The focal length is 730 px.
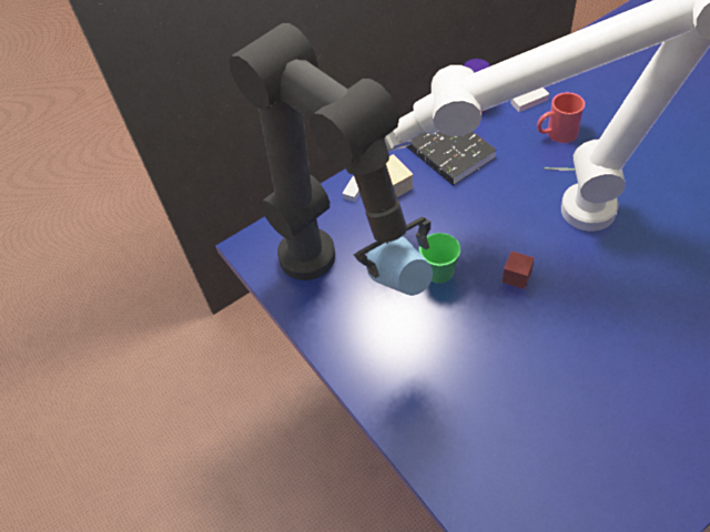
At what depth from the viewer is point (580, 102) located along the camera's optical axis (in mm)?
1639

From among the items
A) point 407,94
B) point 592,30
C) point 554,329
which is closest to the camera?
point 592,30

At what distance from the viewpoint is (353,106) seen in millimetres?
1046

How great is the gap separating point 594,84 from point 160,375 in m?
1.467

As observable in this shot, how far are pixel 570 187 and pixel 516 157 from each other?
0.165 m

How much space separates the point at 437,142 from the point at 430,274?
572mm

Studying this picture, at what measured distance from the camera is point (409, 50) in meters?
2.072

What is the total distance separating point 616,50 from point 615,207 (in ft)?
1.366

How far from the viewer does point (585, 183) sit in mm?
1416

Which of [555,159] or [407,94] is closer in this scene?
[555,159]

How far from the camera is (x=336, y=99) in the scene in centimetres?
106.1

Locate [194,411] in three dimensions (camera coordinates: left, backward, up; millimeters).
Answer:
(466, -2116, -424)

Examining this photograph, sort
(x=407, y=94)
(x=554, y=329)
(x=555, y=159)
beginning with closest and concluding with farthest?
1. (x=554, y=329)
2. (x=555, y=159)
3. (x=407, y=94)

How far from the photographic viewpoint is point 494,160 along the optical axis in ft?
5.466

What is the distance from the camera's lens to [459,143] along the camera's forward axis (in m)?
1.671

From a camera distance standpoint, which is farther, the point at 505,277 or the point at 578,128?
the point at 578,128

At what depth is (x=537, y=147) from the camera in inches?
66.02

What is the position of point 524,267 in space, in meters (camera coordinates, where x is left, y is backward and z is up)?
(-0.332, -1.426, -0.003)

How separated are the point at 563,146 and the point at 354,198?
498mm

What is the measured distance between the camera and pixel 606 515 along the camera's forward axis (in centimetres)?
118.2

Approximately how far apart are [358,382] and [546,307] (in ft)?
1.303

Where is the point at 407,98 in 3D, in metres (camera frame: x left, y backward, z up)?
(-0.160, -2.203, 0.509)

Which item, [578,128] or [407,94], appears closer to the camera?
[578,128]
